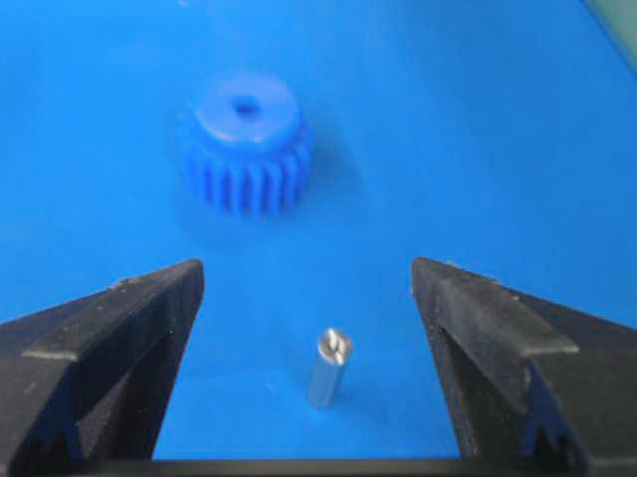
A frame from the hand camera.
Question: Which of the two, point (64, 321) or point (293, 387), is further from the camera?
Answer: point (293, 387)

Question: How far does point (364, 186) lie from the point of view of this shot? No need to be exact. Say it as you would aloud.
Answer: thirteen inches

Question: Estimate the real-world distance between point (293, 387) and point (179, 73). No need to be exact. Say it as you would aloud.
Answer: eight inches

